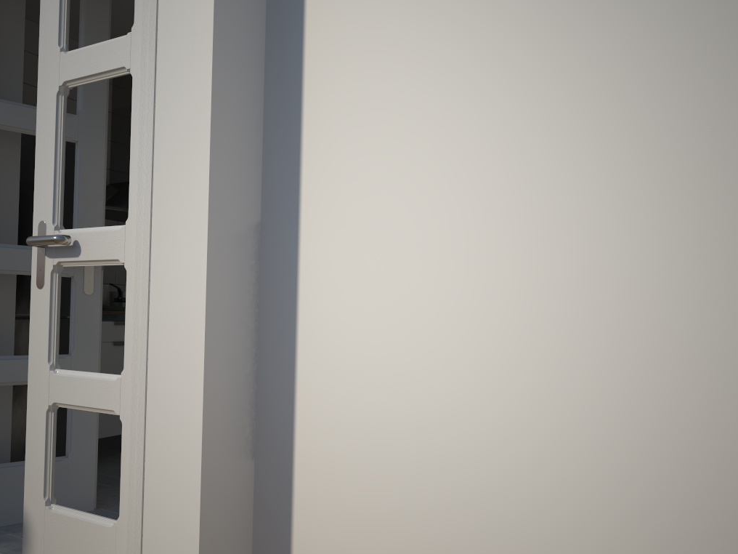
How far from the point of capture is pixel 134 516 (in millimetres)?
1713

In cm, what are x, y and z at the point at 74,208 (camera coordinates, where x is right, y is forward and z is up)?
(-124, 272, 29)

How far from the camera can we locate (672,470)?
127 cm

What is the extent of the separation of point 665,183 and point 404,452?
84 centimetres

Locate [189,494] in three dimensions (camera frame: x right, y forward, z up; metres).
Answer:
(-0.46, 1.62, -0.56)

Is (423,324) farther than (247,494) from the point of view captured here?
No

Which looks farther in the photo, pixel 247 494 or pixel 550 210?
pixel 247 494

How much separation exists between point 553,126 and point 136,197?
3.64 ft

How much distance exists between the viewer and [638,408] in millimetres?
1310

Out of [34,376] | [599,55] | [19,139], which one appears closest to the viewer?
[599,55]

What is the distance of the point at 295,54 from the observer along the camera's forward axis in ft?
5.92

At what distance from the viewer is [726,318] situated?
1.25 m

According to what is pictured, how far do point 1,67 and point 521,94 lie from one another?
226cm

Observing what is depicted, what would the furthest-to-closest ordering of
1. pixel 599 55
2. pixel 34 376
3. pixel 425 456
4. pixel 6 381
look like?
pixel 6 381
pixel 34 376
pixel 425 456
pixel 599 55

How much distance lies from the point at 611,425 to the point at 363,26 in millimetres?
1151

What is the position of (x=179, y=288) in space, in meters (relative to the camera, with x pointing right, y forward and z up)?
(-0.49, 1.68, -0.03)

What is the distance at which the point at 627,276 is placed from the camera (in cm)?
134

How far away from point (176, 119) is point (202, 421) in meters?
0.79

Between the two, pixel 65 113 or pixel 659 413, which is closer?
pixel 659 413

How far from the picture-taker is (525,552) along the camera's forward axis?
1402 mm

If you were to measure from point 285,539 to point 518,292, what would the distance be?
3.02 ft

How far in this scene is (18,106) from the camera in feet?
8.50

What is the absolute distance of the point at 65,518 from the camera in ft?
6.36
